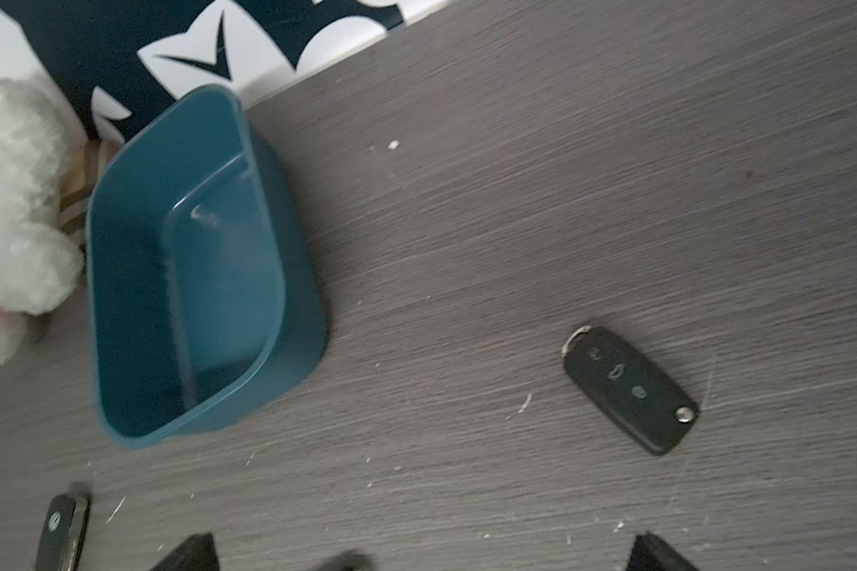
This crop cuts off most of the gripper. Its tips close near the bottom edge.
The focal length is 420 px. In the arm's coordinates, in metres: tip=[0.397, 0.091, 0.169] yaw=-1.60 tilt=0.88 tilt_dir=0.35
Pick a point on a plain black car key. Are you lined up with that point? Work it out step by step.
Plain black car key: at (64, 526)
Where the gripper would land if it went straight down: (556, 505)
Error right in the image ≈ -0.410 m
Error up in the image ≈ -0.031 m
Image right, in the arm's axes = (cos(yaw), sin(yaw)) = (cos(-1.60), sin(-1.60)) = (-0.029, -1.000)
Image up, in the arm's axes = (-sin(yaw), cos(yaw)) = (1.000, -0.029)
Move = error right × image right + error up × image up = -0.410 × (-0.029, -1.000) + (-0.031) × (1.000, -0.029) = (-0.019, 0.411) m
Goal = tip + move = (0.397, 0.091) + (-0.019, 0.411) = (0.378, 0.502) m
Distance to move = √((-0.019)² + 0.411²) = 0.411 m
Lined up (within 0.02 m)? 0.411 ≥ 0.02, so no
